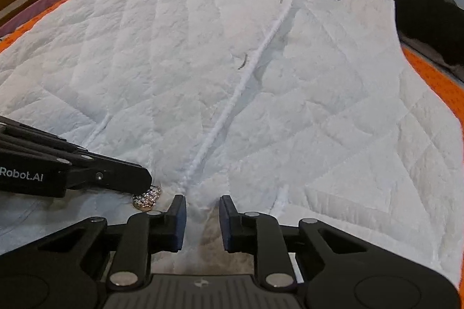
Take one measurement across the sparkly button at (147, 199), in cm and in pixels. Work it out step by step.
Real span ~ 2.1 cm
Edge pixels: (134, 207), (161, 192)
Span in the image = sqrt((161 - 134)**2 + (207 - 192)**2) = 31 px
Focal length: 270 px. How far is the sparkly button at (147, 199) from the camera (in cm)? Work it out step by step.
Depth = focal length * real span / span in the image = 270 * 2.1 / 31 = 18.3 cm
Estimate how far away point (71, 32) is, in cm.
27.0
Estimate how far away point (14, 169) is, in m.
0.10
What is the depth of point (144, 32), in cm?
27.3
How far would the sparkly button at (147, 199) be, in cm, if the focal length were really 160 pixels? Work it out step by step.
Depth = focal length * real span / span in the image = 160 * 2.1 / 31 = 10.8 cm
